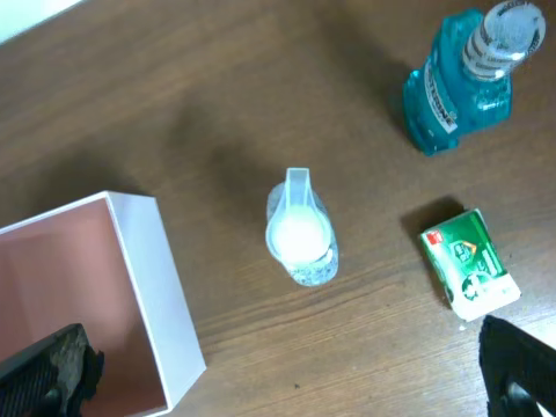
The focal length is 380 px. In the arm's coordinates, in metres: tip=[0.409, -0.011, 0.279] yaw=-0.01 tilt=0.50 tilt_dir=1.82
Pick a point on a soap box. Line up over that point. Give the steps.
Soap box: at (482, 289)
Where the gripper would land: (302, 273)
Offset right in the picture: about 0.151 m
Offset up in the picture: about -0.023 m
Picture right, in the arm's axes = (cos(yaw), sin(yaw)) = (cos(-0.01), sin(-0.01)) = (1.000, -0.010)
Picture up, in the arm's axes = (-sin(yaw), cos(yaw)) = (0.010, 1.000)
Move = offset right * picture right + offset up * picture up = 0.151 * (1.000, -0.010) + (-0.023) * (0.010, 1.000) = (0.151, -0.025) m
New position = tip + move = (0.409, -0.011) + (0.151, -0.025) = (0.560, -0.036) m
Length of the move = sqrt(0.151^2 + (-0.025)^2) = 0.153 m
Already lined up (within 0.02 m)? 0.153 >= 0.02, so no
